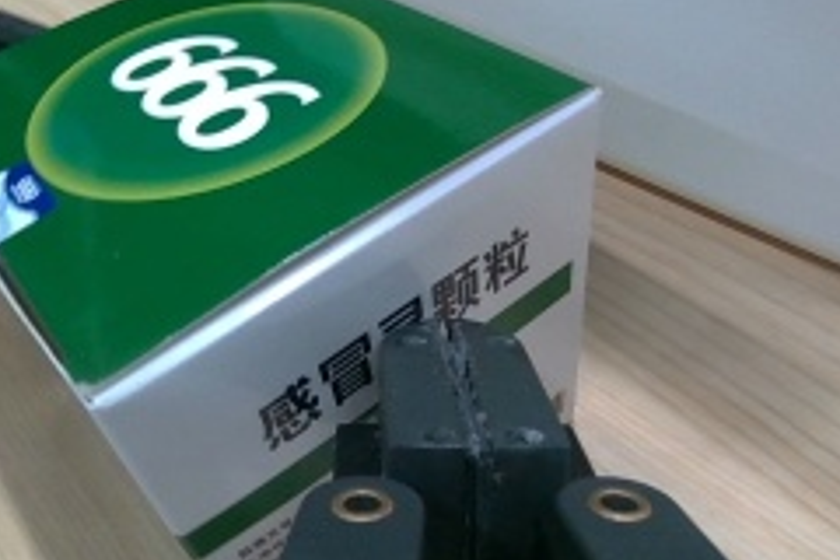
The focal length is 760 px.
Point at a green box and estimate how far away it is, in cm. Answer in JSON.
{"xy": [257, 169], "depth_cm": 10.4}
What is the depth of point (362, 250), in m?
0.10
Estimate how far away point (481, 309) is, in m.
0.10
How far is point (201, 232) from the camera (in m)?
0.10
